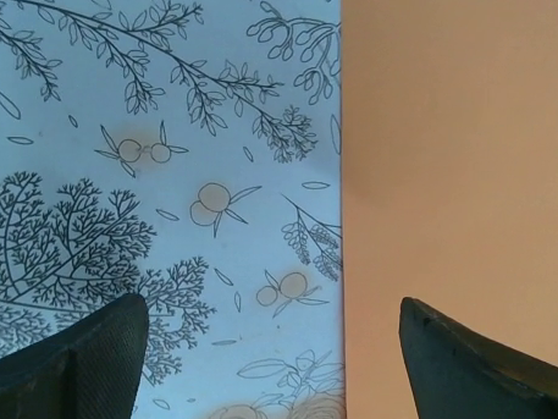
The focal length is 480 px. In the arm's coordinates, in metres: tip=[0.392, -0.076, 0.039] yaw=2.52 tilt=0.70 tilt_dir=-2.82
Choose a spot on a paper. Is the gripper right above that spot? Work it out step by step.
Paper: pixel (504, 98)
Spot straight below the gripper: (242, 278)
Offset right in the image ≈ 0.110 m
Offset up in the image ≈ 0.061 m
Image right, in the arm's axes = (cos(yaw), sin(yaw)) = (cos(2.52), sin(2.52)) = (-0.813, 0.582)
Image up, in the arm's axes = (-sin(yaw), cos(yaw)) = (-0.582, -0.813)
Move = offset right × image right + offset up × image up = 0.110 × (-0.813, 0.582) + 0.061 × (-0.582, -0.813) = (-0.125, 0.014) m
Target = tip + move = (0.392, -0.076) + (-0.125, 0.014) = (0.267, -0.062) m
Distance to move = √((-0.125)² + 0.014²) = 0.126 m
Lined up (within 0.02 m)? 0.126 ≥ 0.02, so no
